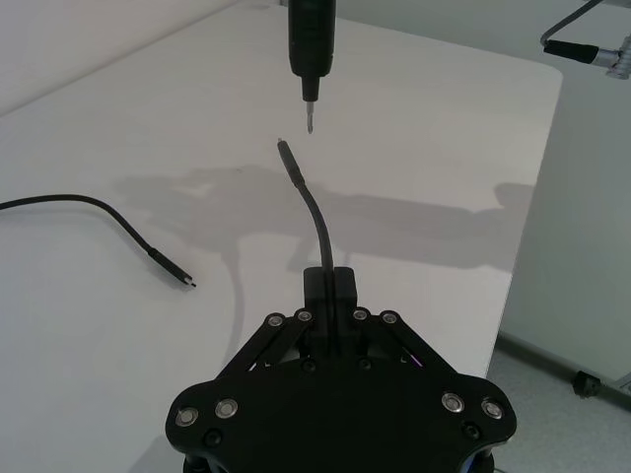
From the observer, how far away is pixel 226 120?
42.6 centimetres

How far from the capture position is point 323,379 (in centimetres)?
10.3

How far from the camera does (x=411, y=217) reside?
0.325 metres

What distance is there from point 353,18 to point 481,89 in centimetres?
31.2

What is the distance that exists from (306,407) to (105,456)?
0.539 ft

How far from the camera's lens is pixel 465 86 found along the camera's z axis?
495 mm

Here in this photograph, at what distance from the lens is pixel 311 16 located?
203 millimetres

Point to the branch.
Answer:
(314, 211)

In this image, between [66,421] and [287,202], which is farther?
[287,202]

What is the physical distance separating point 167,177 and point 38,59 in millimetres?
249

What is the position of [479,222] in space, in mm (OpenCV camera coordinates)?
(138, -13, 322)

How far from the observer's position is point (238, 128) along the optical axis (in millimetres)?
415

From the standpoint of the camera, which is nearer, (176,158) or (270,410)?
(270,410)

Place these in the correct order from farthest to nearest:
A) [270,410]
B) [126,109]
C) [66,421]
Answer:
[126,109]
[66,421]
[270,410]

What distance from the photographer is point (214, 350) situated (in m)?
0.241

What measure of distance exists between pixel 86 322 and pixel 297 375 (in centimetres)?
20.8

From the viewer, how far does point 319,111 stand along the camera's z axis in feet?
1.442

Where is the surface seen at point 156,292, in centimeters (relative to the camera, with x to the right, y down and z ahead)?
(-11.0, 3.8, 27.0)
